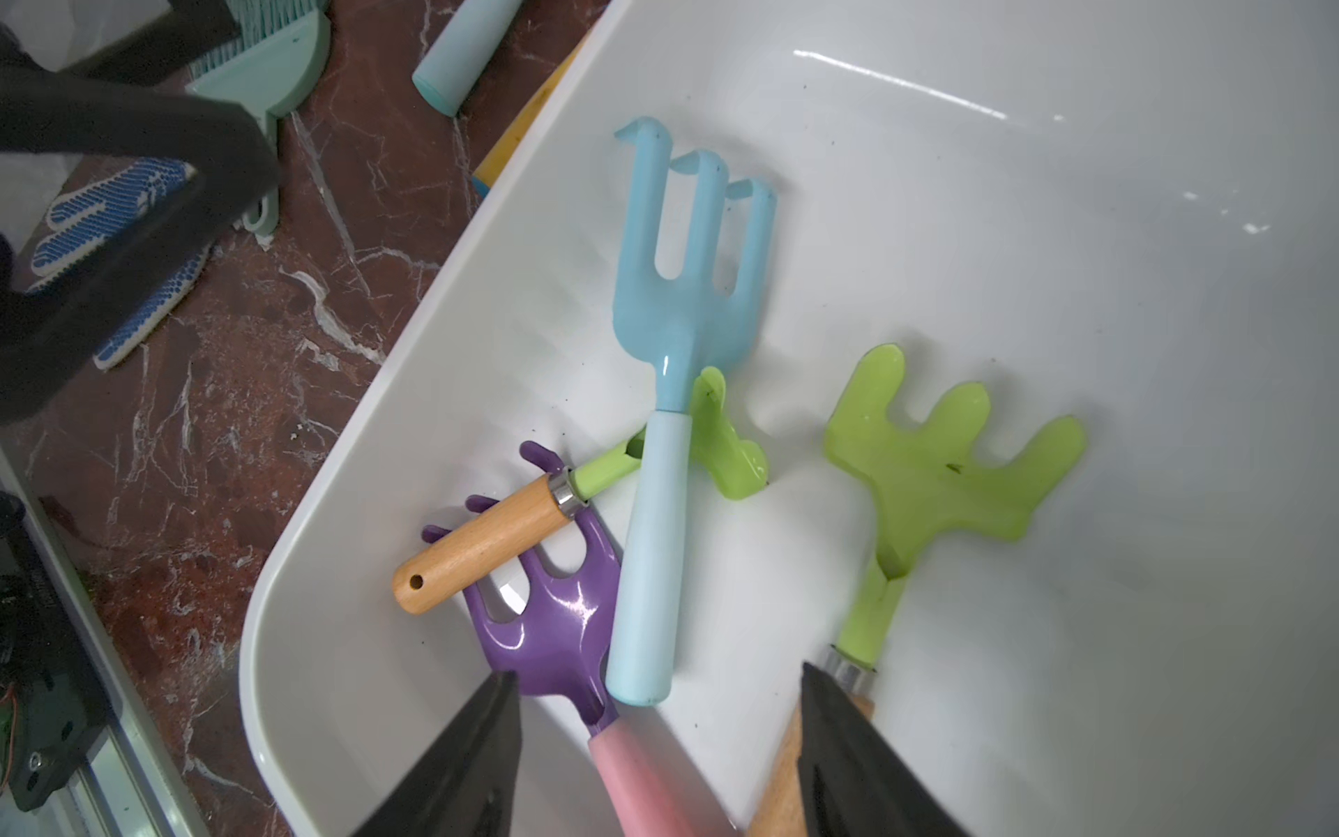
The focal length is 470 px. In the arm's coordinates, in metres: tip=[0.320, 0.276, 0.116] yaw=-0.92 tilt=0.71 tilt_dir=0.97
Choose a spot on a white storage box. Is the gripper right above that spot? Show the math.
White storage box: at (465, 305)
Going straight down, the gripper lands at: (722, 608)
Offset right in the image ≈ -0.084 m
Offset up in the image ≈ 0.104 m
Image right, in the arm's axes = (cos(yaw), sin(yaw)) = (cos(-0.92), sin(-0.92)) = (0.606, -0.796)
Image up, in the arm's axes = (-sin(yaw), cos(yaw)) = (0.796, 0.606)
Move = offset right × image right + offset up × image up = -0.084 × (0.606, -0.796) + 0.104 × (0.796, 0.606) = (0.032, 0.130) m
Goal = tip + move = (0.320, 0.276) + (0.032, 0.130) = (0.352, 0.406) m
Length of the move = √(0.032² + 0.130²) = 0.134 m
Lined up (within 0.02 m)? 0.134 ≥ 0.02, so no
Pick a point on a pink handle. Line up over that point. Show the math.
Pink handle: at (644, 783)
Going straight down, the gripper lands at: (722, 608)
Offset right in the image ≈ -0.028 m
Offset up in the image ≈ -0.055 m
Image right, in the arm's axes = (cos(yaw), sin(yaw)) = (cos(-0.92), sin(-0.92)) = (0.606, -0.796)
Image up, in the arm's axes = (-sin(yaw), cos(yaw)) = (0.796, 0.606)
Move = offset right × image right + offset up × image up = -0.028 × (0.606, -0.796) + (-0.055) × (0.796, 0.606) = (-0.061, -0.011) m
Goal = tip + move = (0.320, 0.276) + (-0.061, -0.011) = (0.259, 0.265) m
Length of the move = √((-0.061)² + (-0.011)²) = 0.062 m
Already lined up (within 0.02 m)? 0.062 ≥ 0.02, so no
